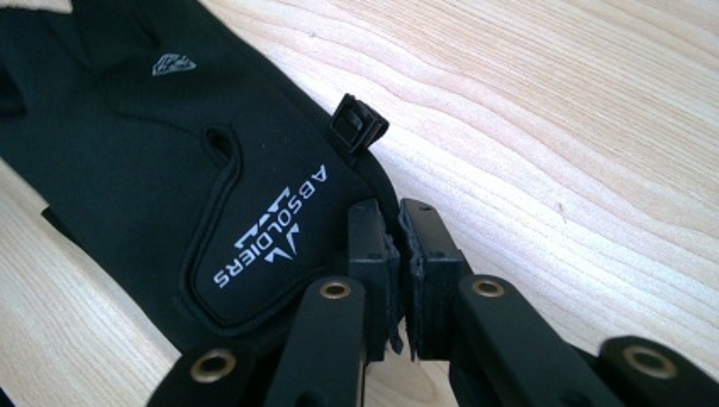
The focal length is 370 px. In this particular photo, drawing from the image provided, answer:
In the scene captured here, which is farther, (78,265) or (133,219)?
(78,265)

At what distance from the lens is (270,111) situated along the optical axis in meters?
0.14

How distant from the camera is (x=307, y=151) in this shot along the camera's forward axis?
5.06 inches

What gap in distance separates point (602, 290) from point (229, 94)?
181 mm

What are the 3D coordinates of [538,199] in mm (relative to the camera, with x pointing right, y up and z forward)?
(86, 3, 174)

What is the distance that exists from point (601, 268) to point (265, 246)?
5.69 inches

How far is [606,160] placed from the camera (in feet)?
0.58

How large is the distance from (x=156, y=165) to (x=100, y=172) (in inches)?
1.13

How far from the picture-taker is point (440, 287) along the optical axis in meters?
0.08

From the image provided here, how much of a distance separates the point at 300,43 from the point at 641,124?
0.612 ft

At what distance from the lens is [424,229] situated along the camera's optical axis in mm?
89

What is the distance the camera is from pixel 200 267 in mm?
128

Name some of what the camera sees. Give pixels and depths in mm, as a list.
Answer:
- small clip (358,122): 107 mm

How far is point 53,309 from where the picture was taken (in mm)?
174

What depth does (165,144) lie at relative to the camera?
15.1 cm

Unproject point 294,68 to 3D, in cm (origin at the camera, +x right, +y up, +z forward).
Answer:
(-3.6, 7.8, 21.0)

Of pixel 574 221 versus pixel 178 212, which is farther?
pixel 574 221
